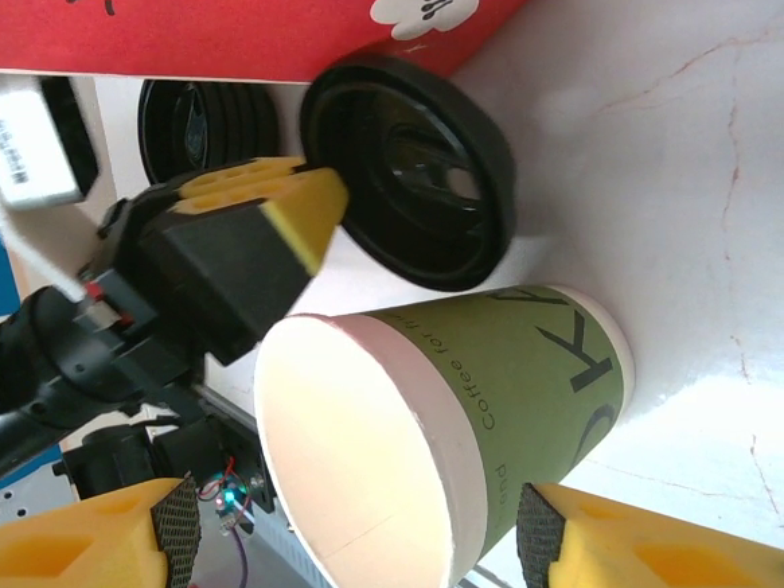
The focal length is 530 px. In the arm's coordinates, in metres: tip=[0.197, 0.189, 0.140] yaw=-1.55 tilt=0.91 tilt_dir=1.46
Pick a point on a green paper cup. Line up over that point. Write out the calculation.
Green paper cup: pixel (515, 397)
Spot straight below the gripper: (675, 332)
Error right in the picture ~ -0.010 m
Error up in the picture ~ -0.004 m
Picture right, in the arm's axes = (cos(yaw), sin(yaw)) = (cos(-1.55), sin(-1.55)) = (0.021, -1.000)
Picture up, in the arm's axes = (-sin(yaw), cos(yaw)) = (1.000, 0.021)
Move = error right * picture right + error up * picture up = -0.010 * (0.021, -1.000) + (-0.004) * (1.000, 0.021) = (-0.004, 0.010) m
New position = tip + move = (0.197, 0.189) + (-0.004, 0.010) = (0.193, 0.199) m
Length of the move = sqrt((-0.004)**2 + 0.010**2) = 0.011 m
Lined up before the move (within 0.02 m)? 0.011 < 0.02, so yes
